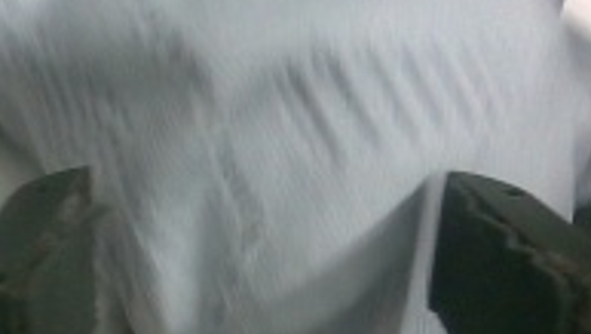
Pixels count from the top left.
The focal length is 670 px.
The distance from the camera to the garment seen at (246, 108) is 10.4 centimetres.
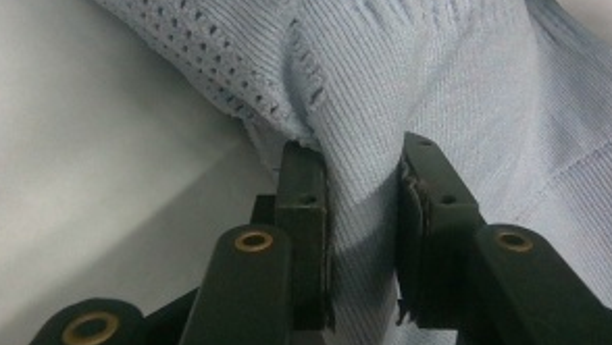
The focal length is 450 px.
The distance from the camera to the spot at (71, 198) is 10.9 centimetres.
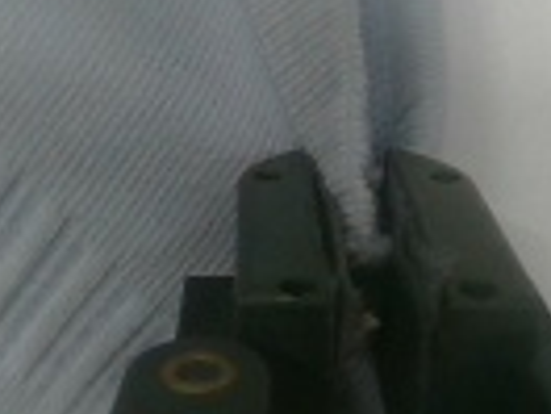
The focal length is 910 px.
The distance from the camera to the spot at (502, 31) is 15.2 centimetres.
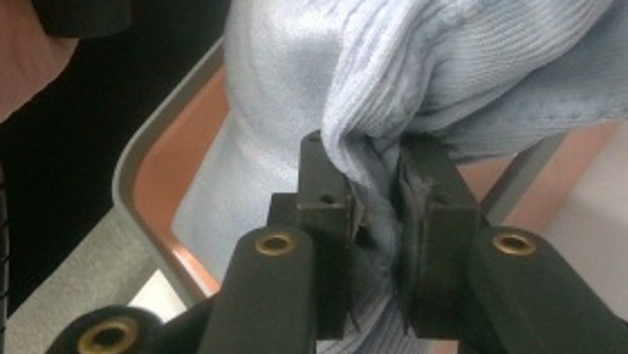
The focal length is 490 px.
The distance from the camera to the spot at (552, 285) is 6.3 centimetres.
